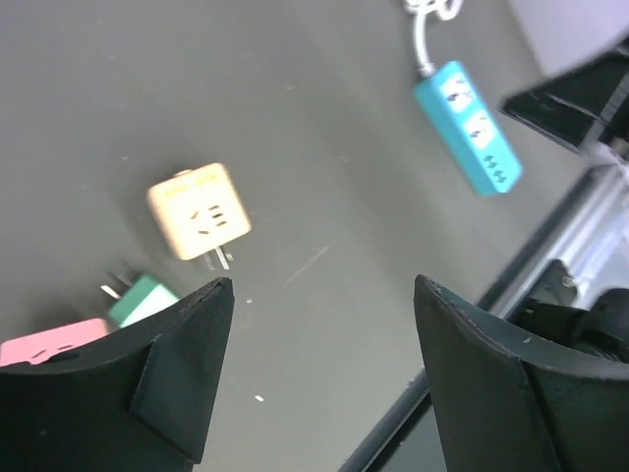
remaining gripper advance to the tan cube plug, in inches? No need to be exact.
~4 in
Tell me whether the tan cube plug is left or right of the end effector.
left
